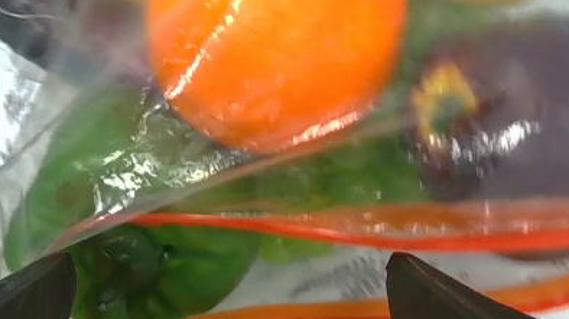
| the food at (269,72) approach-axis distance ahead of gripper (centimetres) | 3.8 |
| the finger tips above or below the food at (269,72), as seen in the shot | below |
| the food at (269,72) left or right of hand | right |
